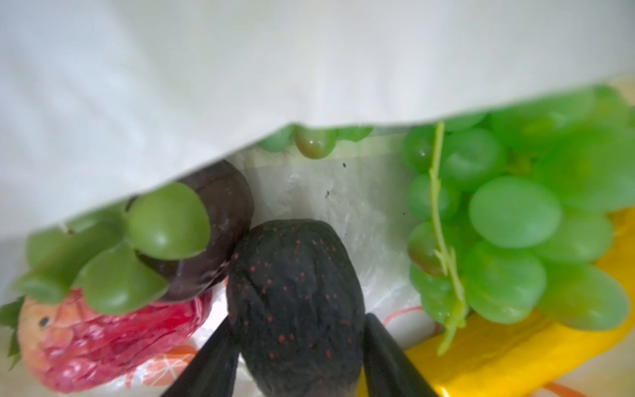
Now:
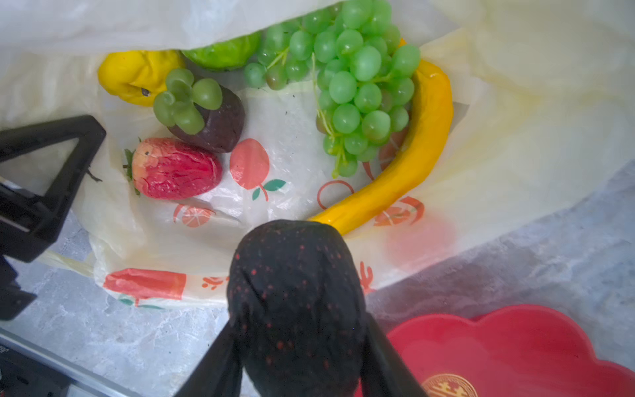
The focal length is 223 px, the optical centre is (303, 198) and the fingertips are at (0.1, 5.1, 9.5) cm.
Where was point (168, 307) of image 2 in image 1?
out of view
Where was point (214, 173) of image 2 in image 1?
[197, 313]
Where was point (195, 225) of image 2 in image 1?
[167, 382]
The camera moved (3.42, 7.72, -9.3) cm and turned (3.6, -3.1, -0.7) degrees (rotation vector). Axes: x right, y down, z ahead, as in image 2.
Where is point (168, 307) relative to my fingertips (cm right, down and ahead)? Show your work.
Same point in image 1: out of view, so can't triangulate
Depth by eye ≈ 17.0 cm
Right of the camera ≈ -10.3 cm
Down from the camera ≈ 7.8 cm
Offset = (right, down, depth) - fingertips = (-10.3, 7.8, 17.0) - (0.1, 5.1, 9.5) = (-10.4, 2.7, 7.5) cm
Between the fingers? no
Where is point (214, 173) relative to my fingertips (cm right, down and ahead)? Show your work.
Same point in image 1: (197, 313)
Lens distortion: small
With the camera's turn undone = (197, 313) rotated by (-3.6, 3.1, 0.7) degrees = (207, 327)
Disparity in y = 327 - 173 = 154 px
Pixels from centre = 327 - 198 = 129 px
Depth = (focal length × move down - pixels from centre × move ahead) / disparity = (223 × 7.72 - 129 × (-9.3)) / 154 = (1721.56 - (-1199.7)) / 154 = 2921.26 / 154 = 19.0 cm
Right of the camera = (x - centre x) × depth / focal length = (214 - 303) × 19.0 / 223 = -7.6 cm
Down from the camera = (y - centre y) × depth / focal length = (173 - 198) × 19.0 / 223 = -2.1 cm
Offset = (right, down, depth) - fingertips = (-7.6, -2.1, 19.0) - (0.1, 5.1, 9.5) = (-7.7, -7.2, 9.5) cm
Between the fingers? no
